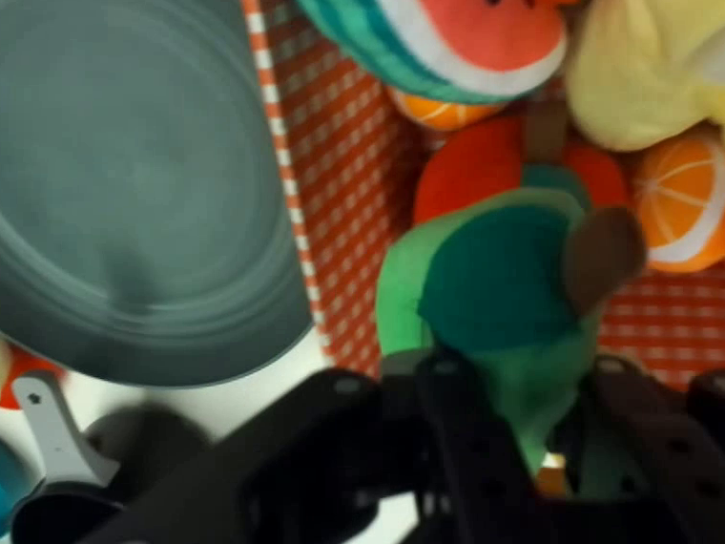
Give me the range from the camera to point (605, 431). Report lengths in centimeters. 11.4cm
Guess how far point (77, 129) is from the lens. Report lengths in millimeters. 348mm
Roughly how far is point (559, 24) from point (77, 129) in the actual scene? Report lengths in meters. 0.243m
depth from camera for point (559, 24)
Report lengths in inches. 8.6in
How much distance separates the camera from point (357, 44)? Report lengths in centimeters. 18.4cm
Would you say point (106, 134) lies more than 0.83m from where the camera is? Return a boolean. false
